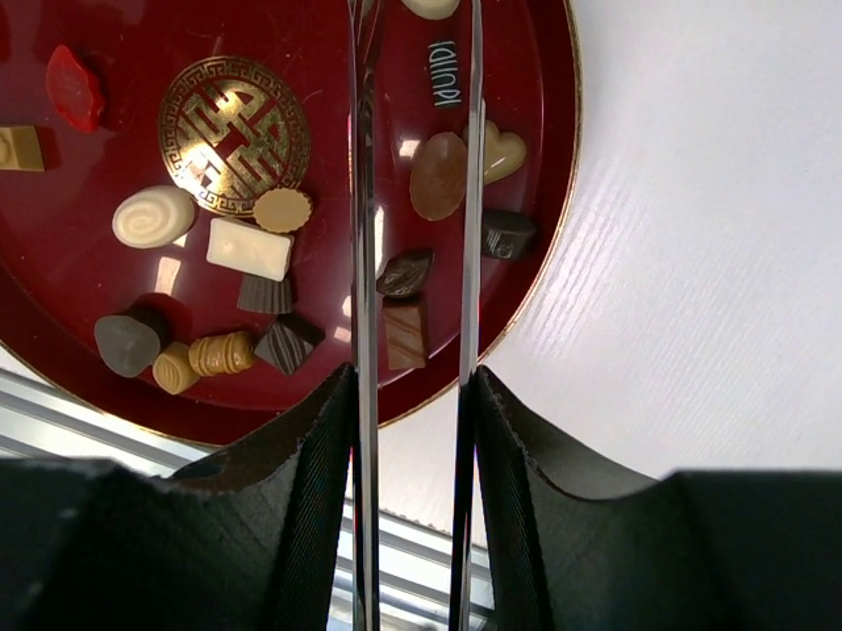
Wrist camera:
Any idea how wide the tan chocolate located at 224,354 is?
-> 1.9cm
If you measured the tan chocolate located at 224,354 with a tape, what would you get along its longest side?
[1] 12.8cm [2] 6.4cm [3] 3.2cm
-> [3]
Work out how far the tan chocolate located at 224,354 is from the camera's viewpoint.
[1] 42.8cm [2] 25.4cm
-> [2]
